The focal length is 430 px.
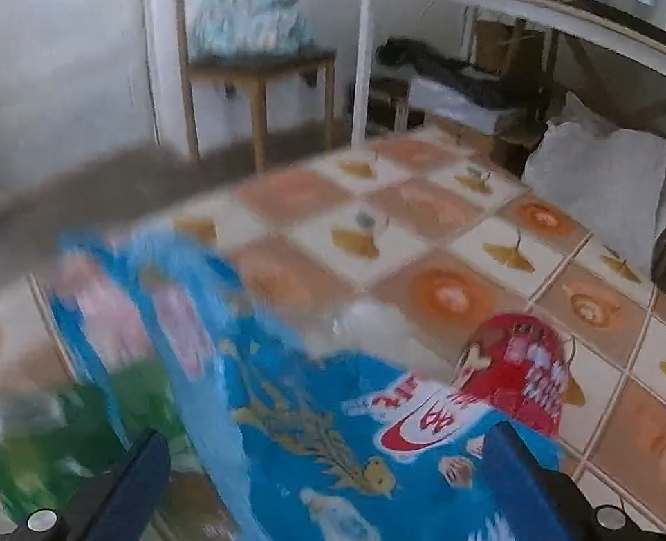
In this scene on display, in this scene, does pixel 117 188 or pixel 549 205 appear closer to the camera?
pixel 549 205

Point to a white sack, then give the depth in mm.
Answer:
(605, 181), 1095 mm

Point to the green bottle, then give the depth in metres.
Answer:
(52, 450), 0.131 metres

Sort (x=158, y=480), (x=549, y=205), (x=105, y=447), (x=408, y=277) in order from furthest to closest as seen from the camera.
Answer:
(x=549, y=205), (x=408, y=277), (x=105, y=447), (x=158, y=480)

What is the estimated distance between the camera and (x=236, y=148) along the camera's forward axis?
1639 mm

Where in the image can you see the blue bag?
(315, 464)

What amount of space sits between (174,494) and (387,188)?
0.353m

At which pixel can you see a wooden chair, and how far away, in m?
[252,63], 1.153 m

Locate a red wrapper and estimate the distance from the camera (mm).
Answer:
(519, 374), 179 mm

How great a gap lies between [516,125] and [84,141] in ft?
5.113

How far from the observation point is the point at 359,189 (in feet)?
1.423

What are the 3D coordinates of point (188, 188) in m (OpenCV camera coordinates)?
(-0.495, -0.293, 1.402)

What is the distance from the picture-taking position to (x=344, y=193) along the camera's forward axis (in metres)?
0.425

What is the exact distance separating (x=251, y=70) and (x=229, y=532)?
1.187m

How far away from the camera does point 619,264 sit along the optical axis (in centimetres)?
37.7

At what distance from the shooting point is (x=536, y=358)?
18.6cm

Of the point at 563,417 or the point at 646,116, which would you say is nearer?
the point at 563,417

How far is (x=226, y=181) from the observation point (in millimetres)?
1439

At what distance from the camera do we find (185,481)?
0.190m

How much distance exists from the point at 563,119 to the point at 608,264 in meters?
0.987

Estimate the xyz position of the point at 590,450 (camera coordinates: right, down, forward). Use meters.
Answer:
(0.164, 0.108, 0.215)

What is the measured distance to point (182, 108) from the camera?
1.463 metres
